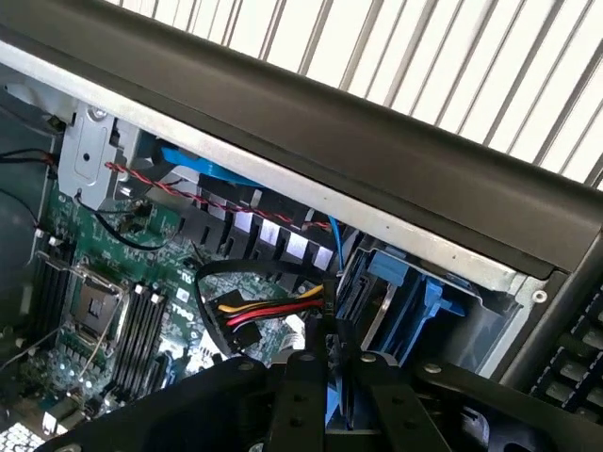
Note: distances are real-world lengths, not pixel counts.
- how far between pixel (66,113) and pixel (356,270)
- 252 mm
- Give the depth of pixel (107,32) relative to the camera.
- 174 mm
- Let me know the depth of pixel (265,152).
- 160 mm
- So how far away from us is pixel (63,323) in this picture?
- 433 mm
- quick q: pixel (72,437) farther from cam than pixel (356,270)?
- no
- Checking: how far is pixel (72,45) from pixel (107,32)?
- 23 mm
